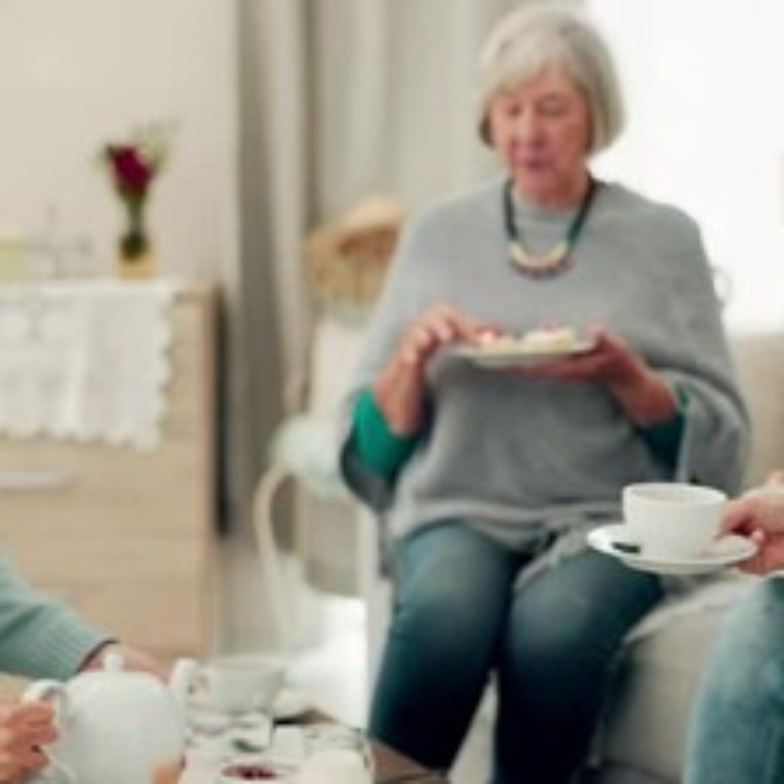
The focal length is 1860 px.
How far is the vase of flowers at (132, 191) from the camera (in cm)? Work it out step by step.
Endpoints: (144, 123), (122, 277)
Physical size: about 34.1 cm
Size in pixels = sqrt((144 - 122)^2 + (277 - 123)^2) = 156 px
Distance = focal length * physical size / size in pixels = 1860 * 34.1 / 156 = 406.6 cm
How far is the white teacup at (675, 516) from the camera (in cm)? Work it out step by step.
Endpoints: (621, 500), (728, 500)
Physical size: about 10.2 cm
Size in pixels = 728 - 621 = 107 px
Distance = focal length * physical size / size in pixels = 1860 * 10.2 / 107 = 177.3 cm
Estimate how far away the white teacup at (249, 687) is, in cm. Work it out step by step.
Endpoints: (205, 684), (284, 683)
Physical size: about 8.5 cm
Size in pixels = sqrt((284 - 205)^2 + (684 - 683)^2) = 79 px
Distance = focal length * physical size / size in pixels = 1860 * 8.5 / 79 = 200.1 cm
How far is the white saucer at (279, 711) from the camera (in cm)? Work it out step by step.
Endpoints: (190, 705), (314, 706)
Physical size: about 13.6 cm
Size in pixels = sqrt((314 - 190)^2 + (706 - 705)^2) = 124 px
Distance = focal length * physical size / size in pixels = 1860 * 13.6 / 124 = 204.0 cm
